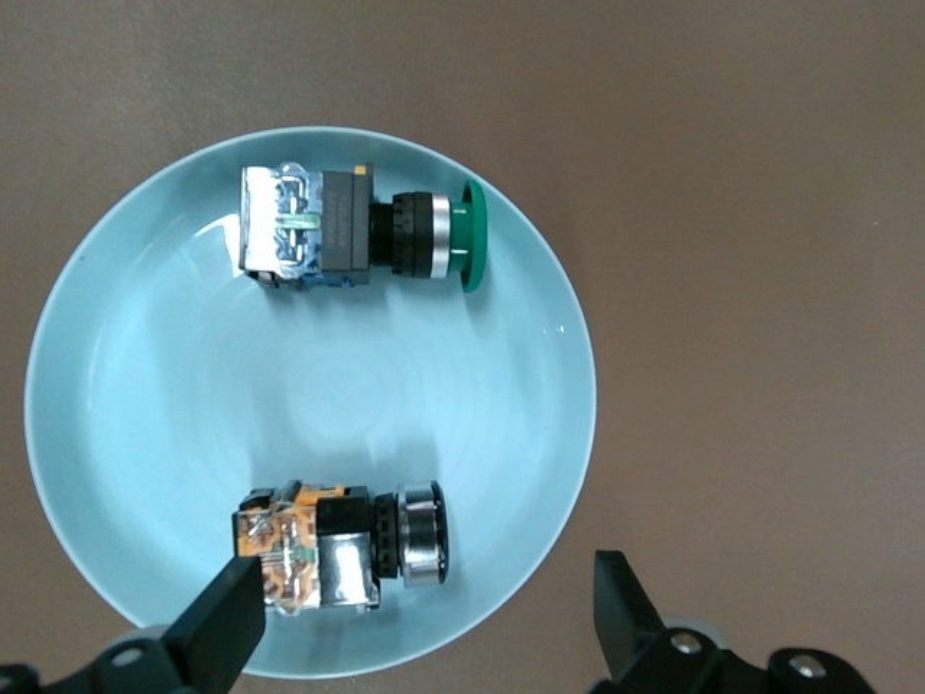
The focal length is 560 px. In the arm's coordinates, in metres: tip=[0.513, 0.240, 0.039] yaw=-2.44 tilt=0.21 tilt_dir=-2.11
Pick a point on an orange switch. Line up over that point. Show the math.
Orange switch: pixel (340, 547)
Where the gripper would land: (424, 543)
Gap right in the image ≈ -0.026 m
Gap up in the image ≈ 0.001 m
Image right, in the arm's axes = (cos(yaw), sin(yaw)) = (cos(-2.44), sin(-2.44)) = (-0.764, -0.645)
Image up, in the arm's axes = (-sin(yaw), cos(yaw)) = (0.645, -0.764)
Move = gap right * image right + gap up * image up = -0.026 * (-0.764, -0.645) + 0.001 * (0.645, -0.764) = (0.021, 0.016) m
New position = tip + move = (0.513, 0.240) + (0.021, 0.016) = (0.534, 0.256) m
Distance to move = sqrt(0.021^2 + 0.016^2) = 0.026 m
Lined up before moving (within 0.02 m)? 0.026 >= 0.02, so no
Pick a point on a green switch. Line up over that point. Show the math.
Green switch: pixel (363, 230)
Where the gripper would land: (424, 543)
Gap right in the image ≈ -0.017 m
Gap up in the image ≈ 0.102 m
Image right, in the arm's axes = (cos(yaw), sin(yaw)) = (cos(-2.44), sin(-2.44)) = (-0.764, -0.645)
Image up, in the arm's axes = (-sin(yaw), cos(yaw)) = (0.645, -0.764)
Move = gap right * image right + gap up * image up = -0.017 * (-0.764, -0.645) + 0.102 * (0.645, -0.764) = (0.079, -0.067) m
New position = tip + move = (0.513, 0.240) + (0.079, -0.067) = (0.592, 0.173) m
Distance to move = sqrt(0.079^2 + (-0.067)^2) = 0.104 m
Lined up before moving (within 0.02 m)? 0.104 >= 0.02, so no
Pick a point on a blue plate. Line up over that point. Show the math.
Blue plate: pixel (132, 407)
Where the gripper would land: (424, 543)
Gap right in the image ≈ -0.095 m
Gap up in the image ≈ 0.046 m
Image right, in the arm's axes = (cos(yaw), sin(yaw)) = (cos(-2.44), sin(-2.44)) = (-0.764, -0.645)
Image up, in the arm's axes = (-sin(yaw), cos(yaw)) = (0.645, -0.764)
Move = gap right * image right + gap up * image up = -0.095 * (-0.764, -0.645) + 0.046 * (0.645, -0.764) = (0.102, 0.026) m
New position = tip + move = (0.513, 0.240) + (0.102, 0.026) = (0.615, 0.266) m
Distance to move = sqrt(0.102^2 + 0.026^2) = 0.105 m
Lined up before moving (within 0.02 m)? 0.105 >= 0.02, so no
